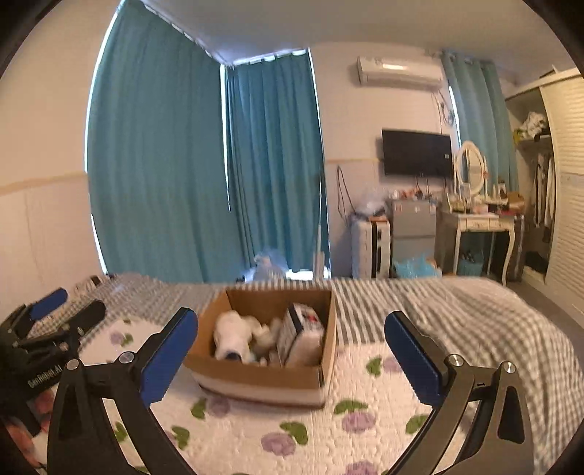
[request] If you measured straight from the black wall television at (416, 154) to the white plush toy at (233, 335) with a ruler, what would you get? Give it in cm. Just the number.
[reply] 209.9
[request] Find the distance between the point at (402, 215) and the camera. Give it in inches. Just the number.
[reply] 62.8
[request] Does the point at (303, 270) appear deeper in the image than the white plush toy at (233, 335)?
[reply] Yes
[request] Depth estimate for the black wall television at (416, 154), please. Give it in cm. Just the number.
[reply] 171.7
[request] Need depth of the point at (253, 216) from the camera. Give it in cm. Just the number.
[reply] 226.3
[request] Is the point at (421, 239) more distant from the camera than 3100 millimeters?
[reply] No
